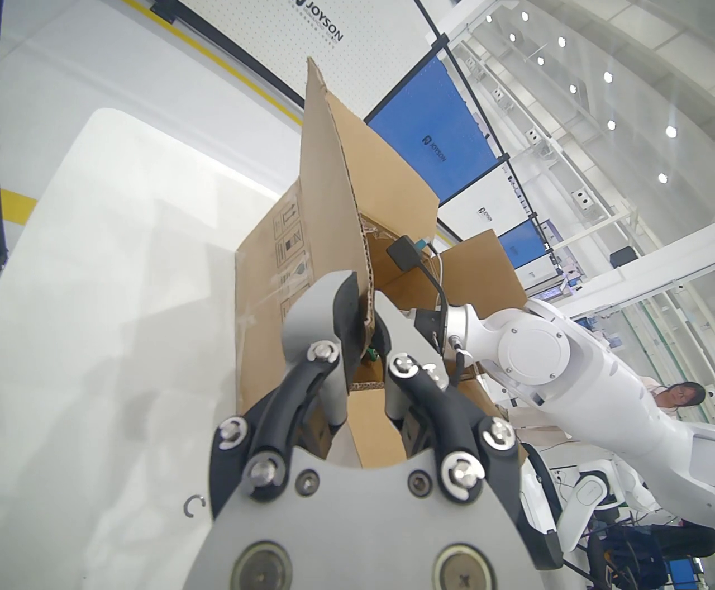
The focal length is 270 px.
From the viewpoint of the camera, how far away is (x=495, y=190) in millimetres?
3135

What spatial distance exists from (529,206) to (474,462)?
4.112 m

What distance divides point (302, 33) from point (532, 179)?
5.478 meters

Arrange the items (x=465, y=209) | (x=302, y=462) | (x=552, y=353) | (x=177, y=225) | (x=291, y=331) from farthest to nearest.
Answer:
(x=465, y=209) → (x=177, y=225) → (x=552, y=353) → (x=291, y=331) → (x=302, y=462)

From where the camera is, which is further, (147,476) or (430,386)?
(147,476)

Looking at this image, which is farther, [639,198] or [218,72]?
[639,198]

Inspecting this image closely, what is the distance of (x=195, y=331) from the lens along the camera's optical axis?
0.987 ft

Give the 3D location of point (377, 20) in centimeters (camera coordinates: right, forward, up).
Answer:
(8.1, 168.4, 184.9)

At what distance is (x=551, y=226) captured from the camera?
5.356 meters

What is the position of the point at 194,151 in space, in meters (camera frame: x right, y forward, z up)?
(-0.269, 0.407, 0.228)

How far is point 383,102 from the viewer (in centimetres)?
216.0

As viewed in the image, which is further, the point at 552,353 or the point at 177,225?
the point at 177,225

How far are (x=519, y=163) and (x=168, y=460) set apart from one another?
22.381 feet

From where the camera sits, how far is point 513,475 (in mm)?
61

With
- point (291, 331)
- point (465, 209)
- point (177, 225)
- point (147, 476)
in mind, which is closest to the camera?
point (291, 331)

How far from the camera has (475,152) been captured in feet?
8.797

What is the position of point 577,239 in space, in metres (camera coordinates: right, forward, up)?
(4.262, 5.181, 1.109)

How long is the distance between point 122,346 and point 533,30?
809.6cm

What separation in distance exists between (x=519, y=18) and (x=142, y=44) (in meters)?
7.060

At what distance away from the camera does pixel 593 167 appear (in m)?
5.137

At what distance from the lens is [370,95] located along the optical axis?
82.54 inches

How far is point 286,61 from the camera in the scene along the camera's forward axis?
1.821 meters

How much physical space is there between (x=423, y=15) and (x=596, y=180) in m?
5.512
